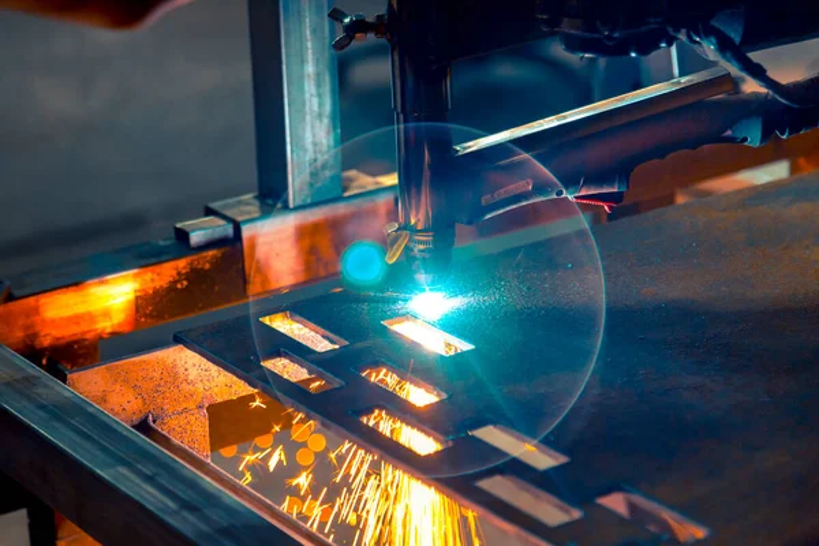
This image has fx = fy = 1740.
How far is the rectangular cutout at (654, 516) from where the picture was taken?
I'd say 131.5 cm.

